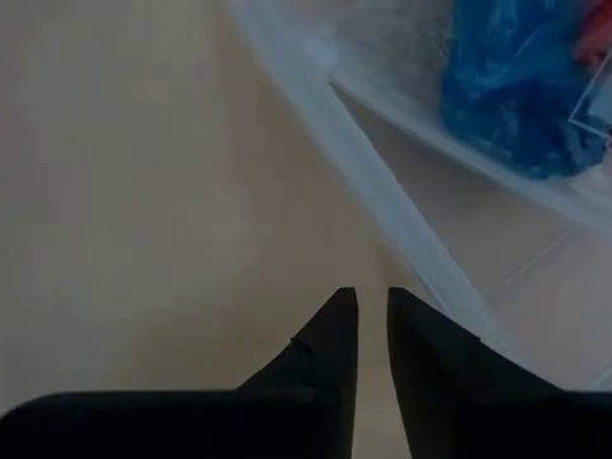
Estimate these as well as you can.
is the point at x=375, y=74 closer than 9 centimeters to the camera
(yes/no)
No

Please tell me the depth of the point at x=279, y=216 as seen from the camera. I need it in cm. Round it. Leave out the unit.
15

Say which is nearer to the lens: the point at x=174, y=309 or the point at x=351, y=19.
point at x=174, y=309

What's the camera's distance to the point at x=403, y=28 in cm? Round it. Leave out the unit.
16

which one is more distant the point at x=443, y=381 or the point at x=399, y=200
point at x=399, y=200

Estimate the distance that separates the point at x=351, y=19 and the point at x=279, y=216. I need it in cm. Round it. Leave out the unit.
9

